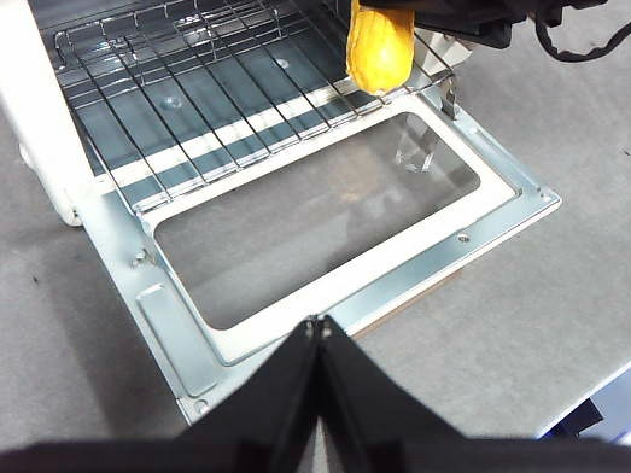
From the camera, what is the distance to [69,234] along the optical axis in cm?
37.9

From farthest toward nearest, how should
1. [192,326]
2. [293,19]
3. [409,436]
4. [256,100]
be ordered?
[293,19] > [256,100] > [192,326] > [409,436]

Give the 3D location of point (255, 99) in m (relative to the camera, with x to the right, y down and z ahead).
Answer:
(-0.050, -0.113, 0.450)

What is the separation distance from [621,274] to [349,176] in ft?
0.71

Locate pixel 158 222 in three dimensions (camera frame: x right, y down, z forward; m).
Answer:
(-0.102, -0.009, 0.357)

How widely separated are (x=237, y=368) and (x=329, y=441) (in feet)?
0.65

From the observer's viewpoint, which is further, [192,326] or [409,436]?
[192,326]

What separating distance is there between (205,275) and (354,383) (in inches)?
11.44

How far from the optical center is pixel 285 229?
1.308 feet

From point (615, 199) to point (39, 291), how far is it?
0.44 meters

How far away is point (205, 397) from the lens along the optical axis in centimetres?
28.3

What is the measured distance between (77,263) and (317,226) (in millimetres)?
166

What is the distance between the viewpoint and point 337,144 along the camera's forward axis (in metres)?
0.45

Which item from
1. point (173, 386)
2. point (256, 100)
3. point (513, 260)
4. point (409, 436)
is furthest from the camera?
point (256, 100)

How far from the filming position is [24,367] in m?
0.33

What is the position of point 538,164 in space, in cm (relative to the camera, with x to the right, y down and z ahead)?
(18.8, -6.1, 46.0)

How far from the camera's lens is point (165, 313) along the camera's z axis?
0.31 m

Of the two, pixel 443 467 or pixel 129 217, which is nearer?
pixel 443 467

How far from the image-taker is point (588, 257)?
0.42 meters

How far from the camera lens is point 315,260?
0.39 m

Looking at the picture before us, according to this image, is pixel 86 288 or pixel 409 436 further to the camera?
pixel 86 288

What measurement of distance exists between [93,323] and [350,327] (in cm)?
16.2

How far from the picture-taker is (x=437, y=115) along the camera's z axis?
1.538 ft
